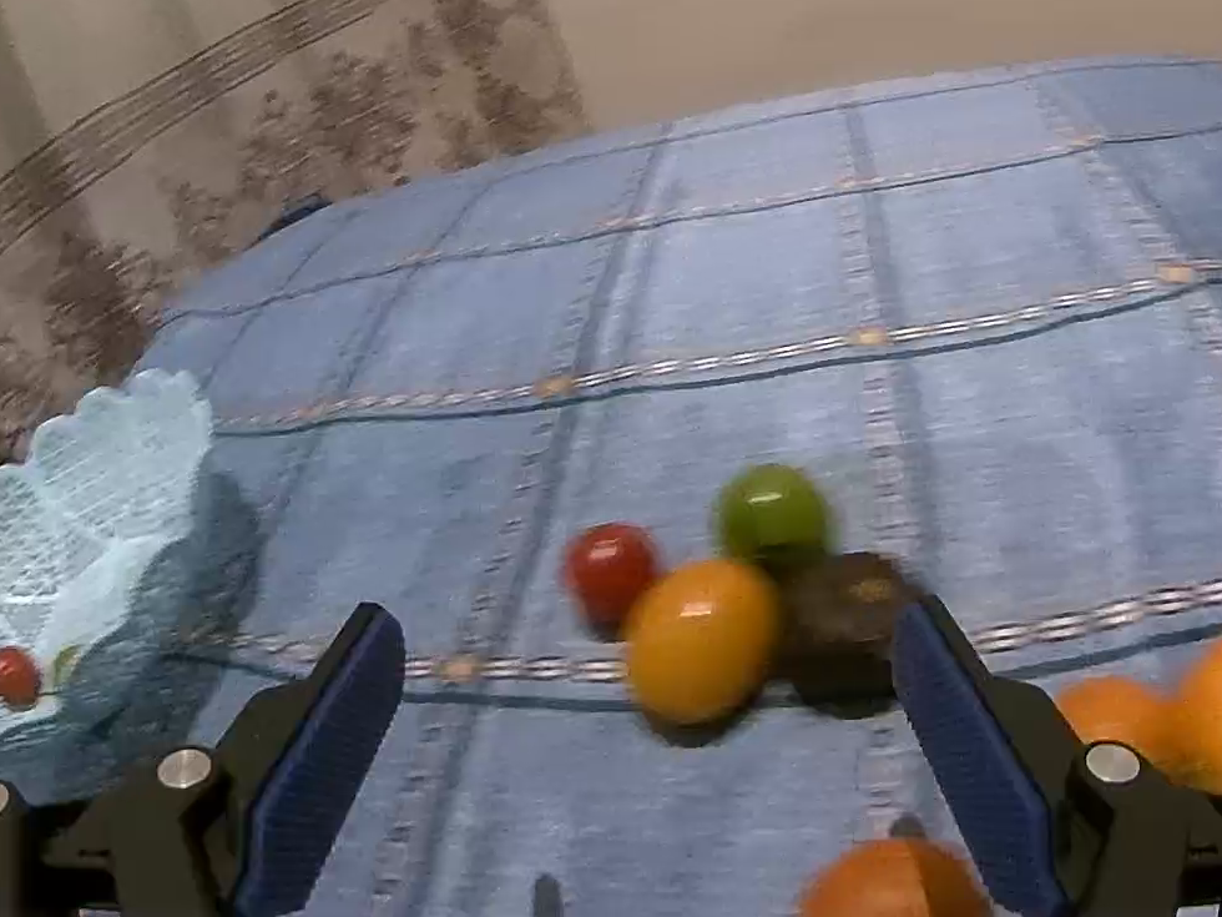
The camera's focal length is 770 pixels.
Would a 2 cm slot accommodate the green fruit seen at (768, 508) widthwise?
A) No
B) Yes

A)

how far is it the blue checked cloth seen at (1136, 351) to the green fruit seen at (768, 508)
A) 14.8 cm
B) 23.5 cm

A)

